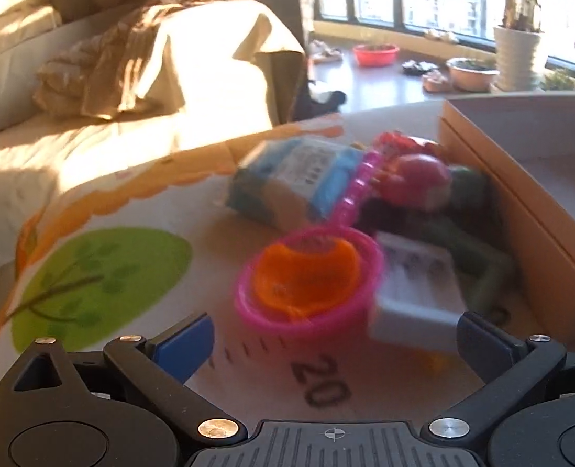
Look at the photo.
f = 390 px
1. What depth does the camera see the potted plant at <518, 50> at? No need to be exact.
1534 mm
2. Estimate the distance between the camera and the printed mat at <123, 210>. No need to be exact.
342 mm
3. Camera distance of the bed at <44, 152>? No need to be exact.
792 mm
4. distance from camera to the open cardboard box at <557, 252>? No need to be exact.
158 mm
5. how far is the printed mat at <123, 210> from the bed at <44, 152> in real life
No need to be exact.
645 mm
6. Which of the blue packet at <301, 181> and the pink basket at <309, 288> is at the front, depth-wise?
the pink basket
